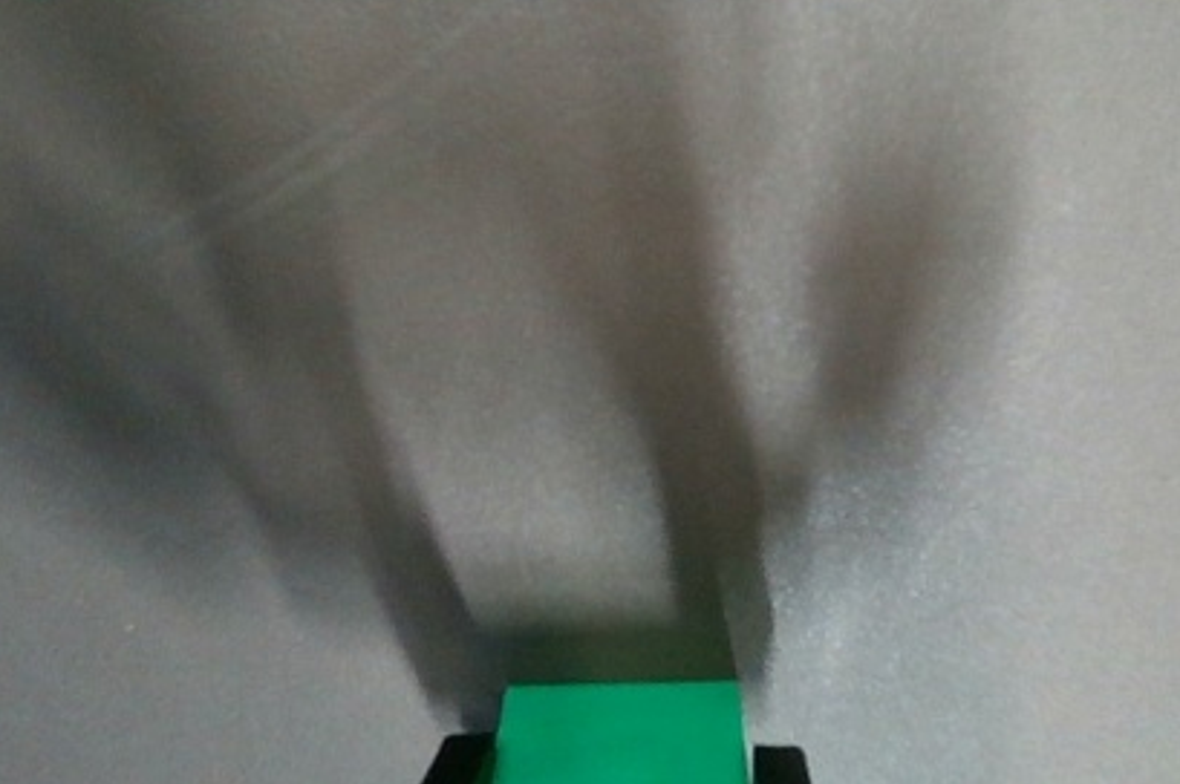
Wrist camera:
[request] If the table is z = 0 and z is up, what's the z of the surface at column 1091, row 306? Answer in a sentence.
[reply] Its height is 0.0 cm.
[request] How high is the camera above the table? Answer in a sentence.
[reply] The camera is at 11.9 cm.
